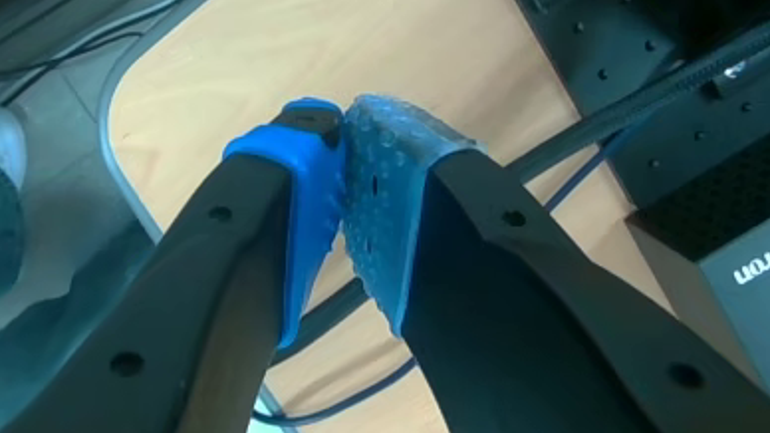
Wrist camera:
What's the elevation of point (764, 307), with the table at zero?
About 7.2 cm.
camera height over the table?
About 44.0 cm.
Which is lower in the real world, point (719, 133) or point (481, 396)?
Point (719, 133).
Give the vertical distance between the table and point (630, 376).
About 37.7 cm.
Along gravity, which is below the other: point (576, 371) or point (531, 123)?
Point (531, 123).
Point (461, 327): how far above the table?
About 34.9 cm.
